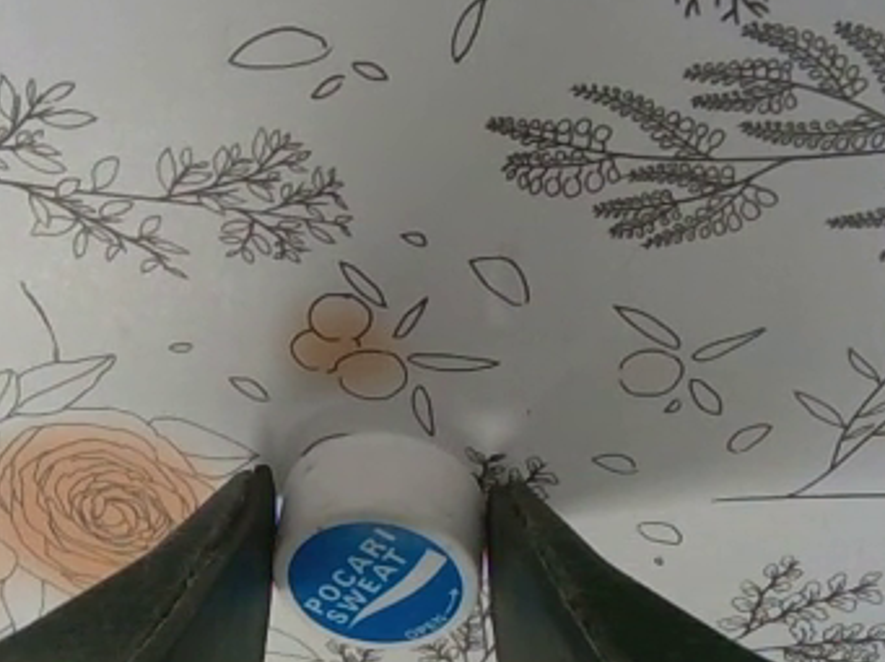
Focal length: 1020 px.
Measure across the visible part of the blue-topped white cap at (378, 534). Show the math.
Actual size ≈ 3.1 cm
Opposite edges: (378, 434), (378, 645)
Apparent size = 645 - 434 = 211 px
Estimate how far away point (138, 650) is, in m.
0.083
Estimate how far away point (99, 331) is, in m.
0.139
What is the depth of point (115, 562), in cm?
16.6
